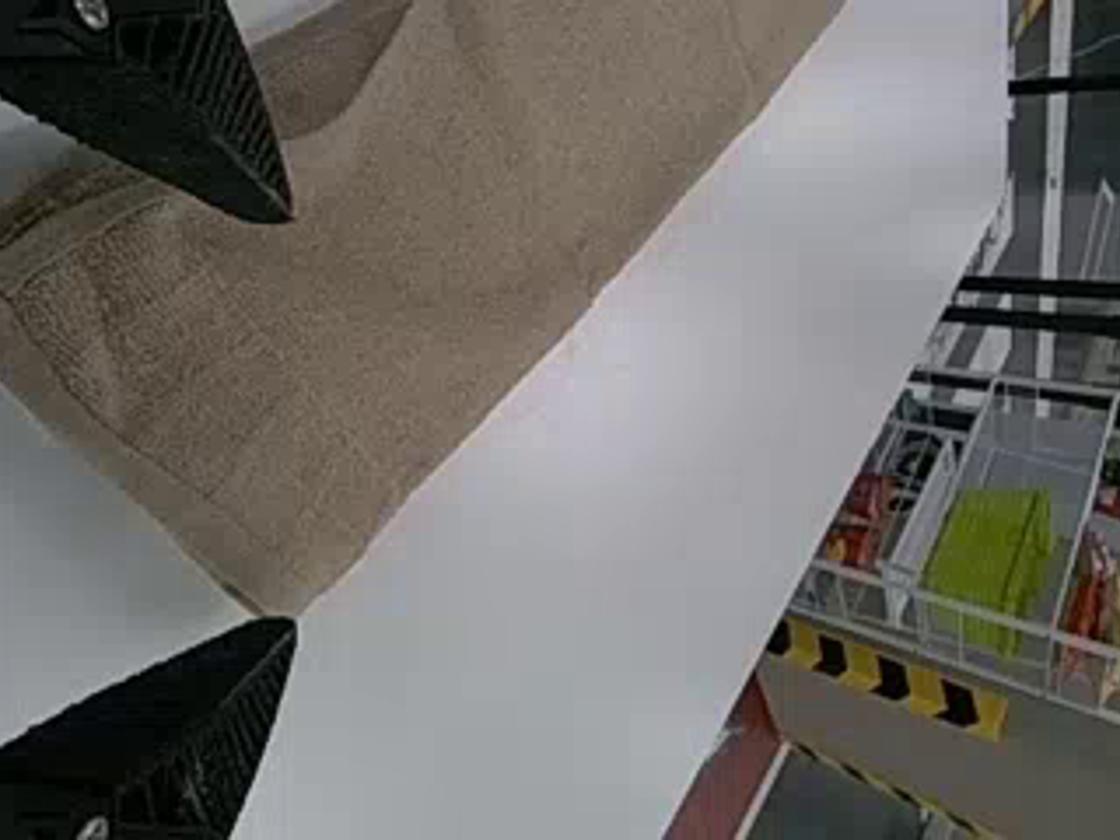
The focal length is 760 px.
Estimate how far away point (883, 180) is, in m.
0.698
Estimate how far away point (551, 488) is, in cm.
40.4
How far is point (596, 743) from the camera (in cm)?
47.7
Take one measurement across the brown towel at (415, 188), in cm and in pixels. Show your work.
Physical span ≈ 17.0 cm
Endpoints: (261, 48), (569, 328)
Span in pixels = √((569 - 261)² + (328 - 48)²) = 416 px
